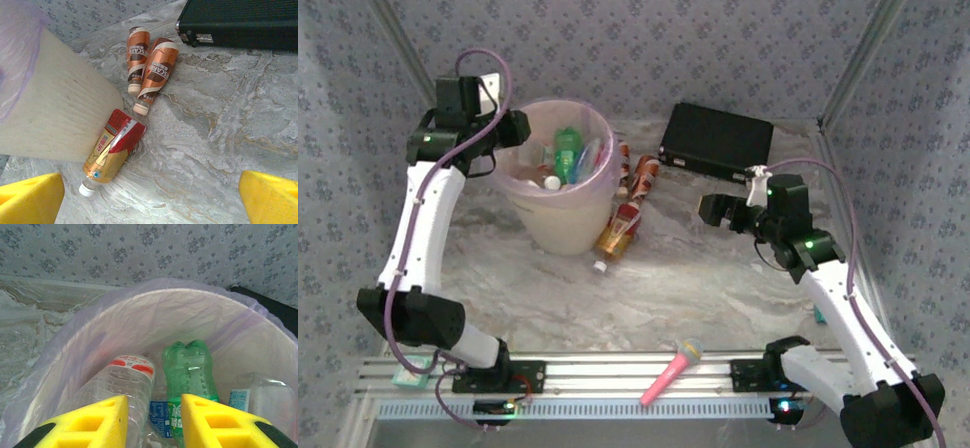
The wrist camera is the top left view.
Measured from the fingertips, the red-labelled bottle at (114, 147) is 256 millimetres away.
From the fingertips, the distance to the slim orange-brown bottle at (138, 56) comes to 368 millimetres.
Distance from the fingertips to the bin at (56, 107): 254 millimetres.
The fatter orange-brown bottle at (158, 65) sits 306 millimetres from the gripper's fingertips.
